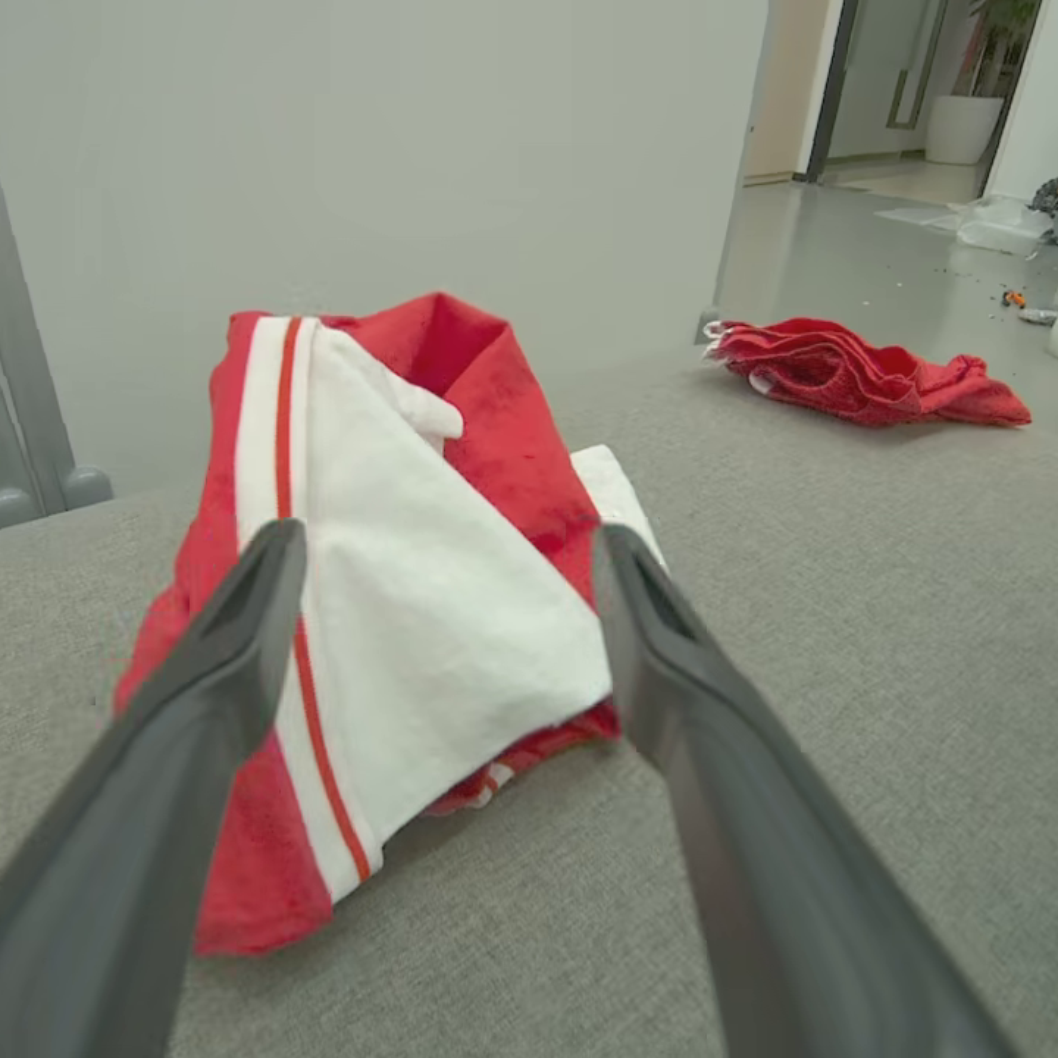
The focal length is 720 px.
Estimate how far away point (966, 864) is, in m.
0.206
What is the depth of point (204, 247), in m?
0.659
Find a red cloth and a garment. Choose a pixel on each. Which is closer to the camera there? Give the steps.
Red cloth: at (807, 362), depth ≈ 46.4 cm
Garment: at (388, 443), depth ≈ 19.2 cm
Comparison: 19.2 < 46.4
Closer: garment
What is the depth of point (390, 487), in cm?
18.9
